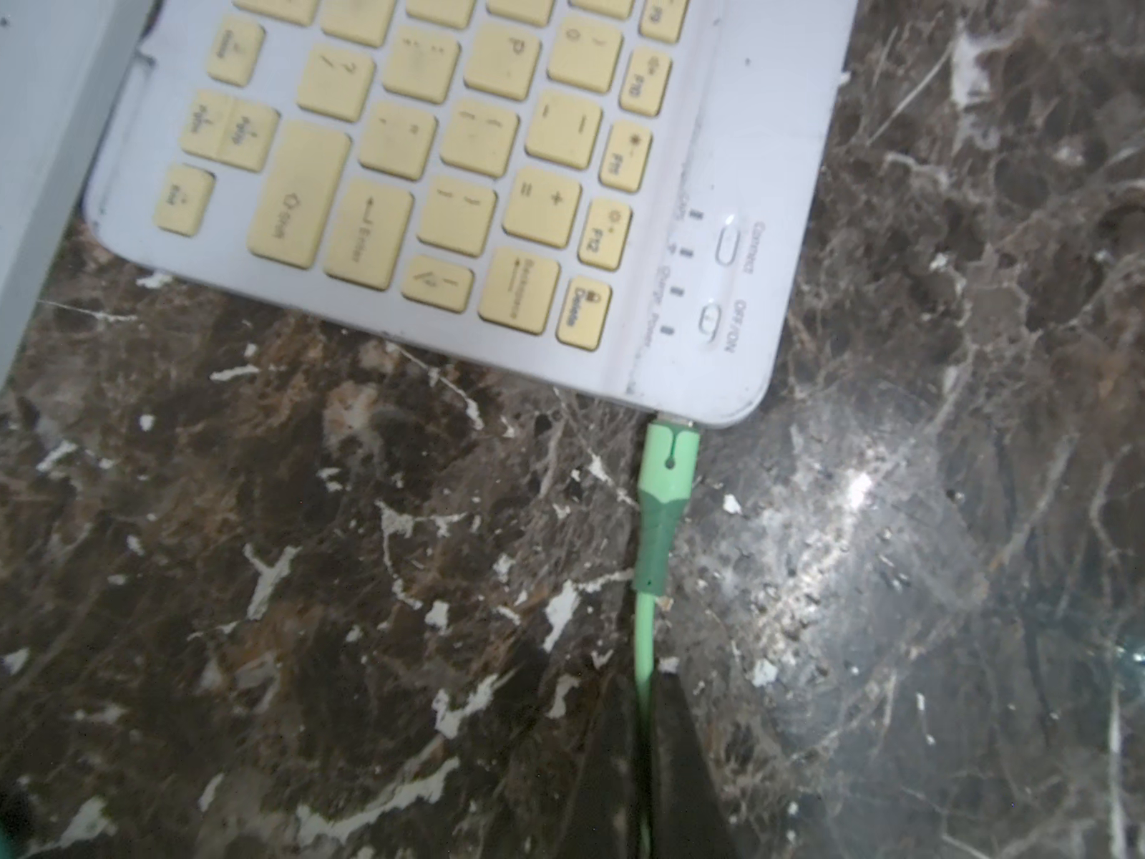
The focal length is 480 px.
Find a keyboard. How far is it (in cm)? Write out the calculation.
Location: (514, 183)
Endpoints: (134, 63), (805, 217)
Span in the image = √((805 - 134)² + (217 - 63)²) = 688 px
Real span ≈ 15.1 cm
Distance = focal length × real span / span in the image = 480 × 15.1 / 688 = 10.5 cm
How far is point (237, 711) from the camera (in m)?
0.099
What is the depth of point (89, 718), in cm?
9.9
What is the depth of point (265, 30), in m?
0.106
